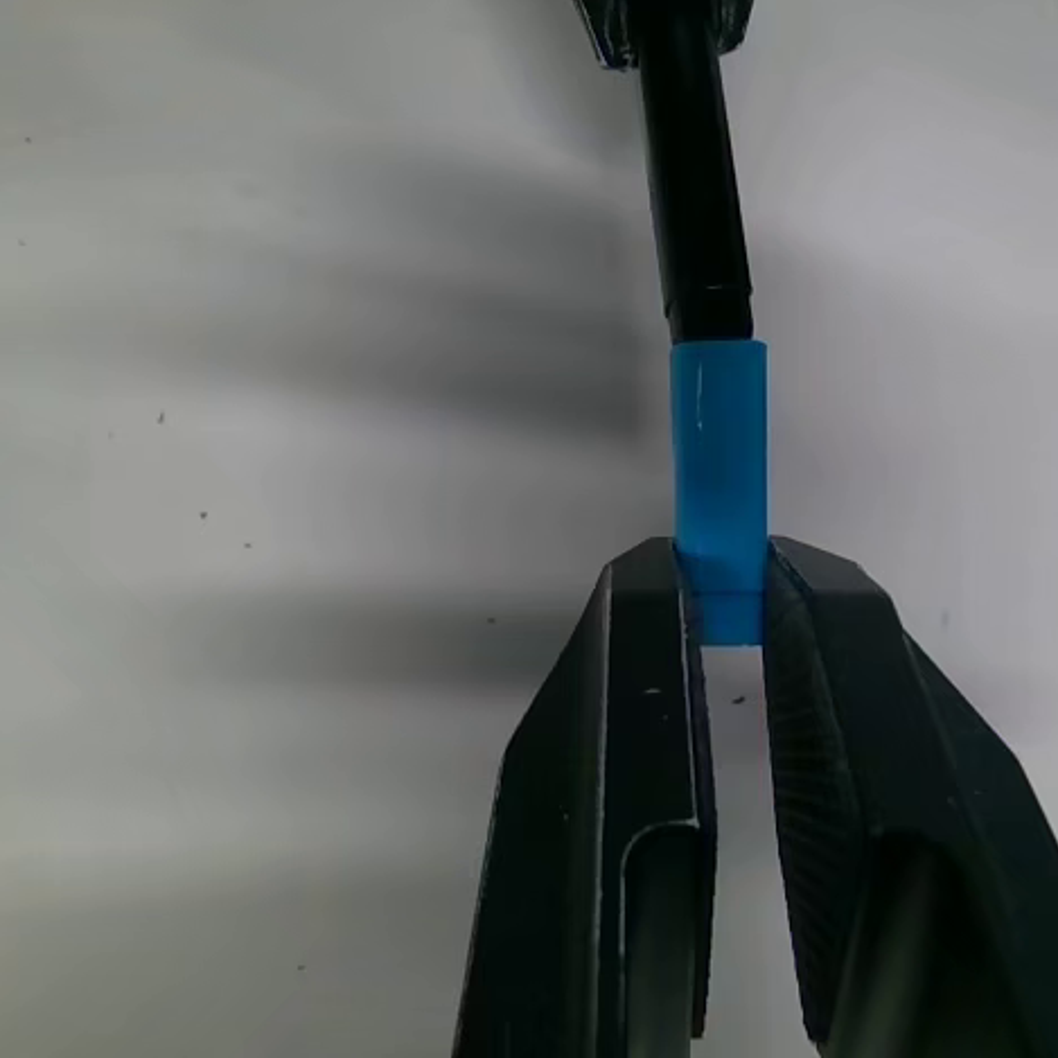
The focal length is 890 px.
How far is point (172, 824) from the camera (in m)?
0.12
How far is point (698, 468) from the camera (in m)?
0.09
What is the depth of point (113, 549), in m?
0.12
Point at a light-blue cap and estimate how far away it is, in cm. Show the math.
Location: (720, 472)
Opposite edges: (718, 341), (721, 644)
Size in the image = √((721 - 718)² + (644 - 341)²) = 303 px
Real size ≈ 3.2 cm
Distance from the camera = focal length · real size / size in the image = 890 · 3.2 / 303 = 9.4 cm
